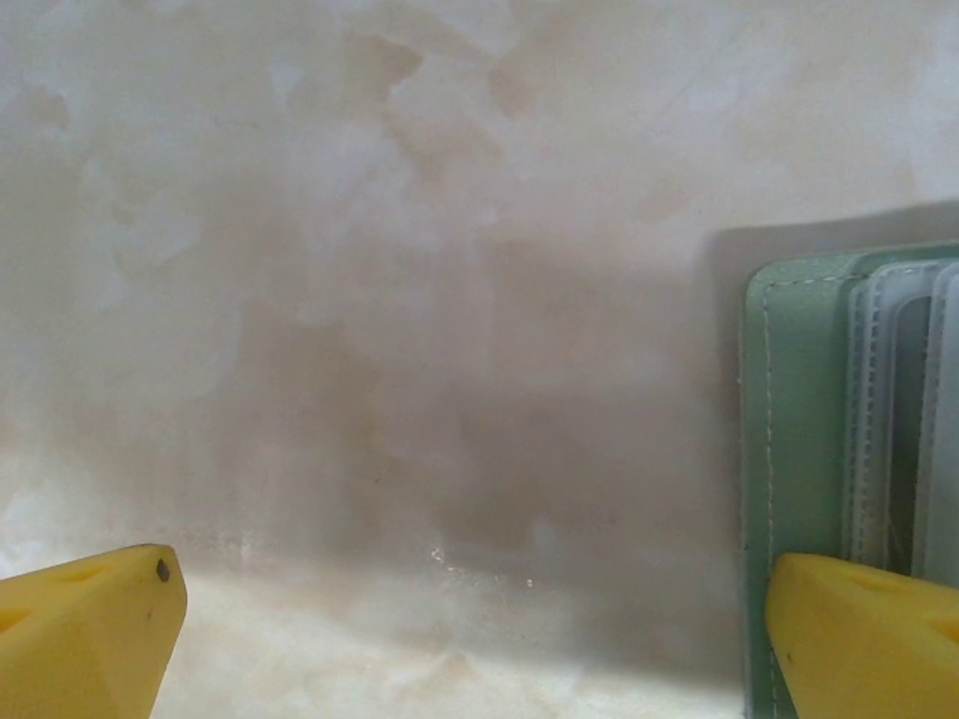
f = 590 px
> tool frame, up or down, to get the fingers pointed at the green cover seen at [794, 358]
up
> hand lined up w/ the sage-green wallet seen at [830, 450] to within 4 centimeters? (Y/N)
N
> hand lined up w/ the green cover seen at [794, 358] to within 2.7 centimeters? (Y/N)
N
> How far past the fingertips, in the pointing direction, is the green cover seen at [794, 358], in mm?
roughly 10 millimeters
